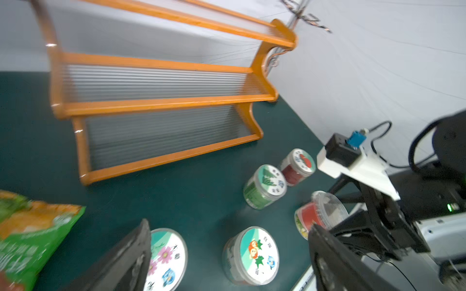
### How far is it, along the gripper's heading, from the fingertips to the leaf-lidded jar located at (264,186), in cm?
23.5 cm

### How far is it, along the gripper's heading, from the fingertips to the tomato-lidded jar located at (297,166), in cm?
32.6 cm

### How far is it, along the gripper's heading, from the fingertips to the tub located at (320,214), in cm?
12.2 cm

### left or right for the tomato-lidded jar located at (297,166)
right

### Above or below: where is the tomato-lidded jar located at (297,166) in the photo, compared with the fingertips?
above

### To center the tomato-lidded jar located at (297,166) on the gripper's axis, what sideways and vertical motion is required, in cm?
19.4 cm to the right, 18.7 cm down

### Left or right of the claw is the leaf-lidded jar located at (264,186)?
right

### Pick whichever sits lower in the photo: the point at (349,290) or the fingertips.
the point at (349,290)

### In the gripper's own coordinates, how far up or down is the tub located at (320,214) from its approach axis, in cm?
12.9 cm down

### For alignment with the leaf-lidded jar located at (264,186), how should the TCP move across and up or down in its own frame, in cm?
8.1 cm to the right, 17.5 cm down

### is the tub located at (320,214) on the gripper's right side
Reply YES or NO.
YES

